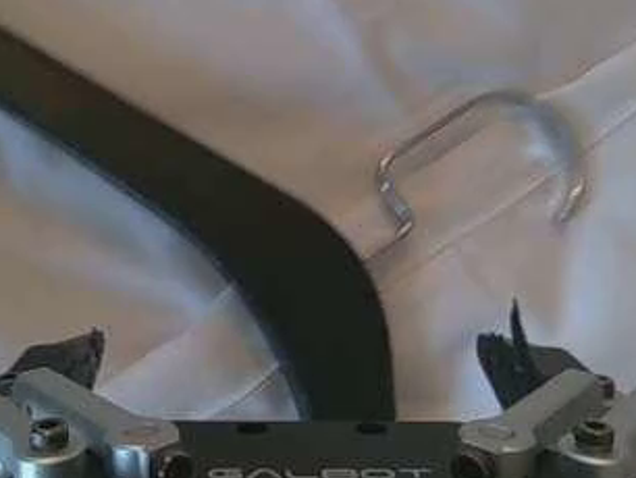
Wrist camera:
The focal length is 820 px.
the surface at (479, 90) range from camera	29.0 cm
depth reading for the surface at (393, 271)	27.3 cm
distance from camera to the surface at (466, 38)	29.1 cm
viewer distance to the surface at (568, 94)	29.6 cm
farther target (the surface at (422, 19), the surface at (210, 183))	The surface at (422, 19)
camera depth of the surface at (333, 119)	27.7 cm
